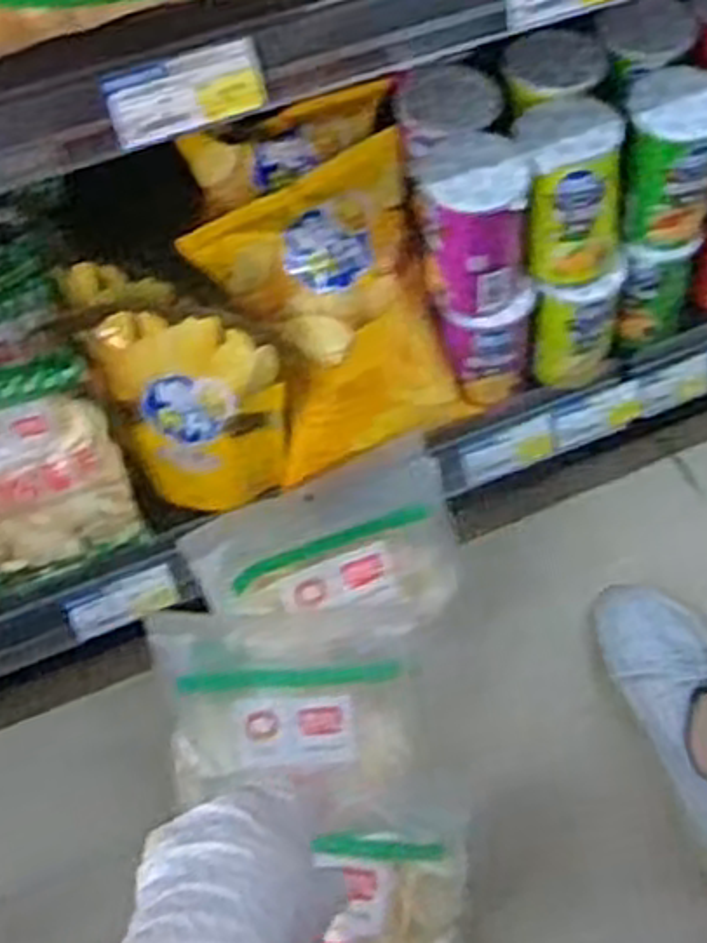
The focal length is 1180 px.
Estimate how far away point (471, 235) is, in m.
0.776
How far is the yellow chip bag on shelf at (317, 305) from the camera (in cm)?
84.6
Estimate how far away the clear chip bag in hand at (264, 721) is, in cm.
80.0
